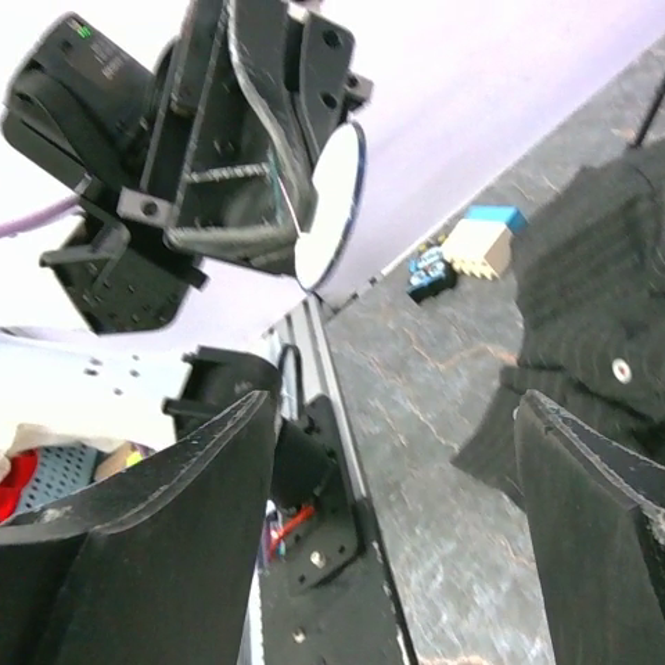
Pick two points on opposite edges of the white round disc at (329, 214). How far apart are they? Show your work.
Actual size ≈ 4.2 cm
Endpoints: (311, 289), (353, 121)
Size in the image = √((353 − 311)² + (289 − 121)²) = 173 px
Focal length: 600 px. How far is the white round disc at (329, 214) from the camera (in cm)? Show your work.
Distance from the camera = focal length × actual size / size in the image = 600 × 4.2 / 173 = 14.6 cm
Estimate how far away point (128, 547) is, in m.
0.07
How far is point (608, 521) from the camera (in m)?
0.08
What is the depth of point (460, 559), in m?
0.39
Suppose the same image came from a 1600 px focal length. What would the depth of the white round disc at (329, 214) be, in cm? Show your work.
Distance from the camera = focal length × actual size / size in the image = 1600 × 4.2 / 173 = 38.8 cm
